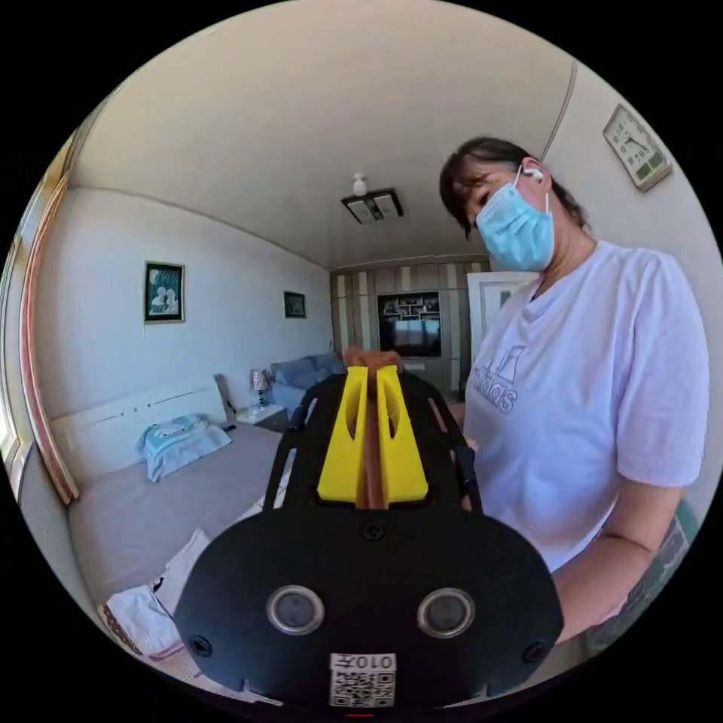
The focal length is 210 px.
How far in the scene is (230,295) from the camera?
2336mm

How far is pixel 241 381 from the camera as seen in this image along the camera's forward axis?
8.314ft

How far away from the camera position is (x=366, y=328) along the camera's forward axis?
470.0 centimetres

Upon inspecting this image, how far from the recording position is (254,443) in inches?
68.36

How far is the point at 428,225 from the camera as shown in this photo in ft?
8.522

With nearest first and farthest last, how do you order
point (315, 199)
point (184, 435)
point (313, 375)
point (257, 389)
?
point (184, 435) → point (315, 199) → point (257, 389) → point (313, 375)

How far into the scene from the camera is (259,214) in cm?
207.0

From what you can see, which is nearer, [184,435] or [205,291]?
[184,435]

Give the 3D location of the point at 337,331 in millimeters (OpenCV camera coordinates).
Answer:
(-616, -855, 4864)

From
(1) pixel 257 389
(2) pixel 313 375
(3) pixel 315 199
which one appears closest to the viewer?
(3) pixel 315 199

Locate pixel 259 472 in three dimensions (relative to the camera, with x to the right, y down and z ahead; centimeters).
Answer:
(-76.7, 76.2, 133.4)

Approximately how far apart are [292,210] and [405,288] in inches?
111.32

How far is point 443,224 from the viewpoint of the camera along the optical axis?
251.0 centimetres

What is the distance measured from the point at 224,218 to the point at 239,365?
199.3 cm

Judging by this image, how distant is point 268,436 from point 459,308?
4.084 meters

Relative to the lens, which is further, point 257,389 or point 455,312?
point 455,312

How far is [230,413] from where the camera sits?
2248 millimetres

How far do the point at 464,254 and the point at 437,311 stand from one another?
134.5 cm

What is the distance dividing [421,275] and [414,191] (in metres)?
2.447

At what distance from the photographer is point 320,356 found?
4026 mm

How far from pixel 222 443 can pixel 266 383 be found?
44.86 inches

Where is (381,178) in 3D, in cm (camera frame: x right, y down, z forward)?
(17.3, -188.3, 158.9)

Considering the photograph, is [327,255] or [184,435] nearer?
[184,435]
